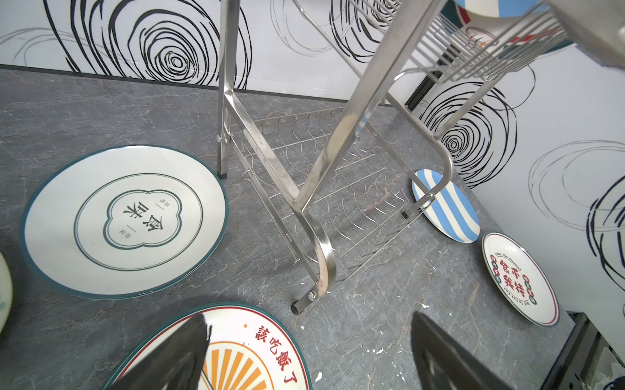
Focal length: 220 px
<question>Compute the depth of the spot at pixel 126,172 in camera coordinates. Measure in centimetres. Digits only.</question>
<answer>30.1</answer>
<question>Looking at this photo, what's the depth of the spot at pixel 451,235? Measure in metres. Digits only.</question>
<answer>0.498</answer>
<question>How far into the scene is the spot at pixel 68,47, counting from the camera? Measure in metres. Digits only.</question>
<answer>0.365</answer>
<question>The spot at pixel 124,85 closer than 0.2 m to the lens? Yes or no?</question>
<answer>no</answer>
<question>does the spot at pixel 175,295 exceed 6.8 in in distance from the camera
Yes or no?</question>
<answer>yes</answer>
